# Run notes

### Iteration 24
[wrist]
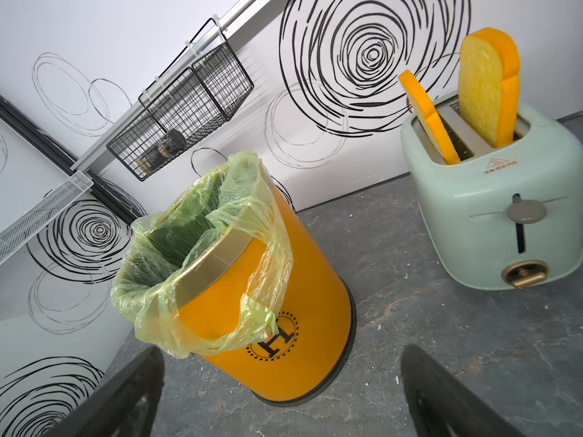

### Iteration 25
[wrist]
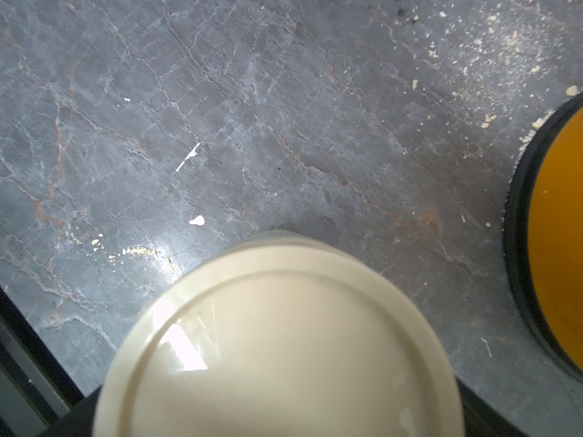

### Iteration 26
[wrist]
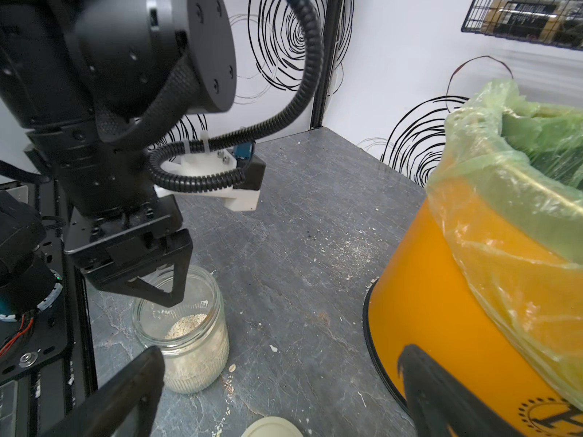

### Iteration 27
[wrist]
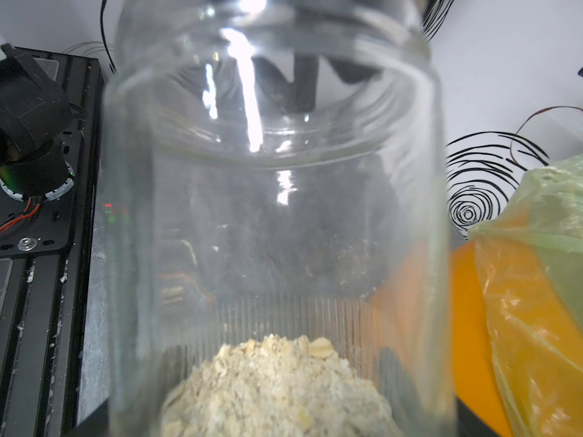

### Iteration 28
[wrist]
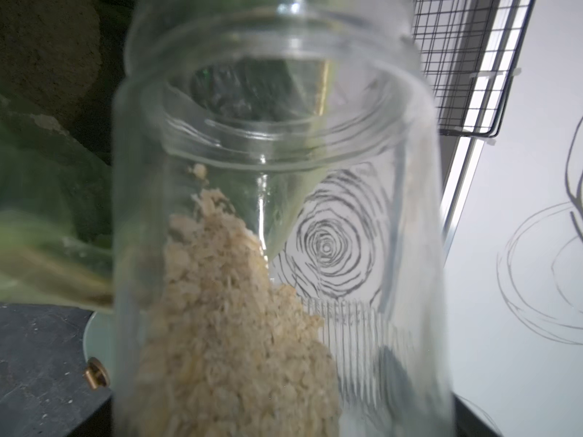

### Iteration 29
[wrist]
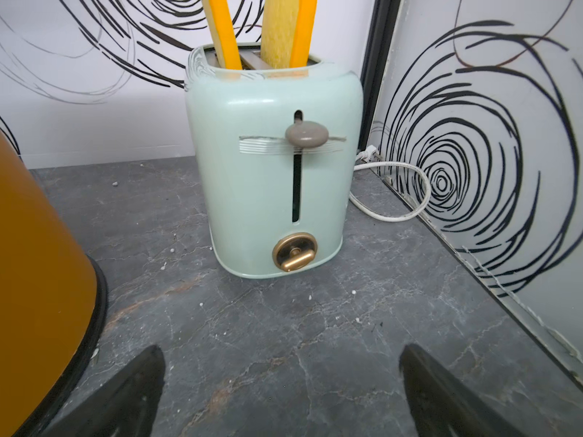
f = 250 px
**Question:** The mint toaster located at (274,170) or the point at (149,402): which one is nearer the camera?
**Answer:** That's the point at (149,402).

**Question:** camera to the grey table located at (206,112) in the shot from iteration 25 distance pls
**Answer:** Estimated at 7.0 inches.

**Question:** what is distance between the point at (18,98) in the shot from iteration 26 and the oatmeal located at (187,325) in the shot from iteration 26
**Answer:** They're about 7.3 inches apart.

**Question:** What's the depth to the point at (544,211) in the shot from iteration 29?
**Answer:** Estimated at 9.4 inches.

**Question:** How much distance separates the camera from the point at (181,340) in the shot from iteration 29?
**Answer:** Around 7.7 inches.

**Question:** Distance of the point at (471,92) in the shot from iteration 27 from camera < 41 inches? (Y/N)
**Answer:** Y

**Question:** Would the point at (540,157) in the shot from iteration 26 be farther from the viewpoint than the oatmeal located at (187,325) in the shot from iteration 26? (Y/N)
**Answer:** Y

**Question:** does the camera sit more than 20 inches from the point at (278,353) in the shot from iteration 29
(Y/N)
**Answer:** N

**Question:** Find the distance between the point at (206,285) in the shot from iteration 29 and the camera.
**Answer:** Estimated at 9.2 inches.

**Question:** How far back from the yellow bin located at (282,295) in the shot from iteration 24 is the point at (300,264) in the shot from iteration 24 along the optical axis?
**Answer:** Roughly 2.2 inches.

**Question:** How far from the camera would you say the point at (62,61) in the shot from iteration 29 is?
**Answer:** 13.9 inches or so.

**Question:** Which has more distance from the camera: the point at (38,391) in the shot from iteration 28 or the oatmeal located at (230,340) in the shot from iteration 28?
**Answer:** Looks like the point at (38,391) in the shot from iteration 28.

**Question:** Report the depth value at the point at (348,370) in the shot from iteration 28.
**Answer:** About 3.6 inches.

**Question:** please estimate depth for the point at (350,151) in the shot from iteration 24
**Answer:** Its depth is about 23.2 inches.

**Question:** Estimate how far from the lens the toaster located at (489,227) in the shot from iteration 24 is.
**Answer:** It's 9.9 inches away.

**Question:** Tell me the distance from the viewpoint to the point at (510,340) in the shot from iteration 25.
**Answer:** The depth is 7.5 inches.

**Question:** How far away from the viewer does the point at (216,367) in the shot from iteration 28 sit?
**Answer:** Looks like 2.6 inches.

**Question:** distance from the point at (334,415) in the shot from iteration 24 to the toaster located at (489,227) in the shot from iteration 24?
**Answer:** Approximately 11.0 inches.

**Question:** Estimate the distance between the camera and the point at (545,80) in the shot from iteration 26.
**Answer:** About 17.5 inches.

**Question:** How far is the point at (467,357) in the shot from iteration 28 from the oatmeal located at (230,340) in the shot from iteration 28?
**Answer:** It's about 21.3 inches.

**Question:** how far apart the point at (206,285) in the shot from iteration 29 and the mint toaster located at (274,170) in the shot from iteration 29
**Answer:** Best guess: 5.4 inches.

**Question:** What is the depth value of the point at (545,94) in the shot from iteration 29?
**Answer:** 9.0 inches.

